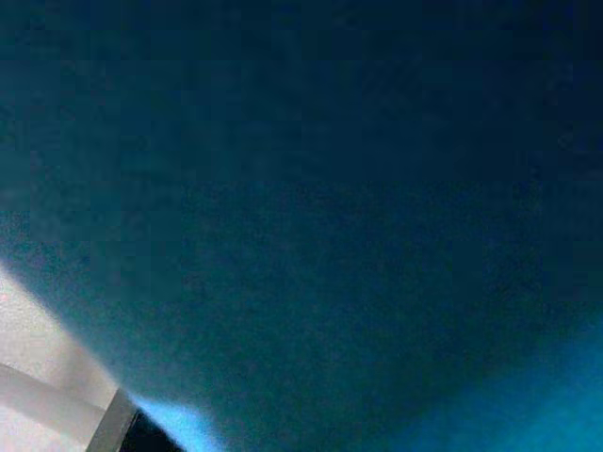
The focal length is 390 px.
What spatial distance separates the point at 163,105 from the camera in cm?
6.0

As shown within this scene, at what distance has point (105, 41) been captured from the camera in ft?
0.192

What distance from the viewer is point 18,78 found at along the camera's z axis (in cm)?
6.1

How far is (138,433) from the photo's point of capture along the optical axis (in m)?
0.072

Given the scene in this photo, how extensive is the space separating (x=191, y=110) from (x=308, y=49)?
0.020 meters

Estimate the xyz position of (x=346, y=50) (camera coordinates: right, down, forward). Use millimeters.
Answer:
(6, -26, 56)

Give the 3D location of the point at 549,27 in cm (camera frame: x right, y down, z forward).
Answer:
(3.4, -2.8, 5.3)

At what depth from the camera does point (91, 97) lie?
0.200ft

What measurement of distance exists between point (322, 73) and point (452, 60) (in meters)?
0.019

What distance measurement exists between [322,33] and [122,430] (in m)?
0.081

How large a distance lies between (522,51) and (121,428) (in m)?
0.096

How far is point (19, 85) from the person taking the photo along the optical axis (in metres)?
0.062

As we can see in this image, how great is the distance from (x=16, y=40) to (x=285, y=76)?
0.140 feet

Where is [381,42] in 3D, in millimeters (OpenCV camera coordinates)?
(11, -26, 55)

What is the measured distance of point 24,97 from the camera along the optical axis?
0.204 ft

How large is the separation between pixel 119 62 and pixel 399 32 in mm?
43

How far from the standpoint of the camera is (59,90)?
0.061 metres

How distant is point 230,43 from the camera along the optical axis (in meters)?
0.057
